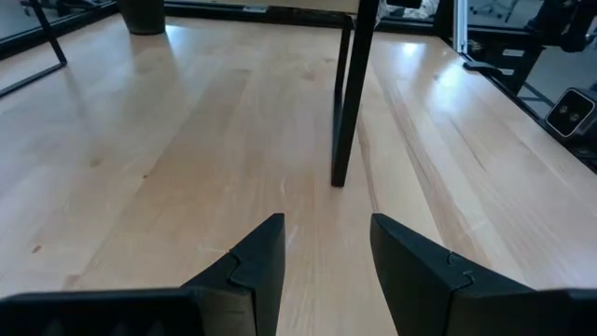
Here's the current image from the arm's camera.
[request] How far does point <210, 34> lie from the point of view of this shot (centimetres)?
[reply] 57.9 centimetres
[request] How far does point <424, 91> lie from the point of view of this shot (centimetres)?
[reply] 42.0 centimetres
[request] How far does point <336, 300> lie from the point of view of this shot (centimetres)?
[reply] 18.0 centimetres
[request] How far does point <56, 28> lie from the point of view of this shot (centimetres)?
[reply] 53.5 centimetres
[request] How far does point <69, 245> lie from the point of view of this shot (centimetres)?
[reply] 19.9 centimetres
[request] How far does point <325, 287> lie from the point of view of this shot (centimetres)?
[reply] 18.6 centimetres
